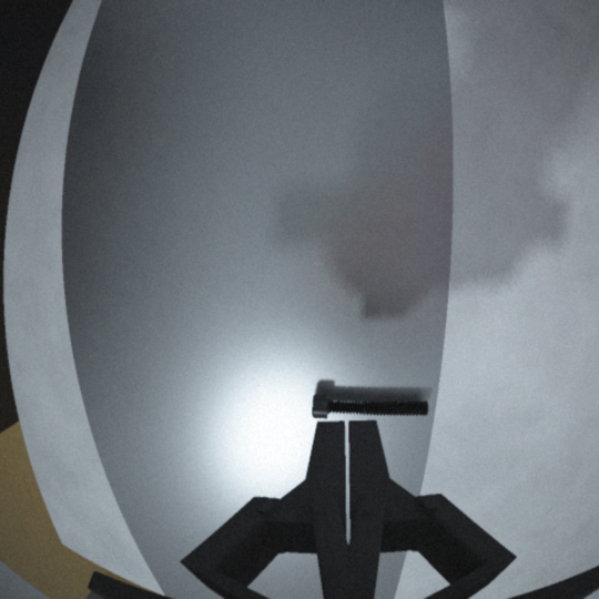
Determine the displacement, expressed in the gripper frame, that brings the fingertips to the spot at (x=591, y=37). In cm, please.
15.8 centimeters to the right, 18.8 centimeters up and 10.9 centimeters forward in the hand's frame.
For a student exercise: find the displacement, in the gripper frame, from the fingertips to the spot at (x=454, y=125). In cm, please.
5.2 centimeters to the right, 10.5 centimeters up and 8.8 centimeters forward in the gripper frame.
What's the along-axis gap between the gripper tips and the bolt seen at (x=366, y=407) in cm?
Roughly 4.4 centimeters.
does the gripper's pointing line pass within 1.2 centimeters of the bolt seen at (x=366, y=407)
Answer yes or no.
No.
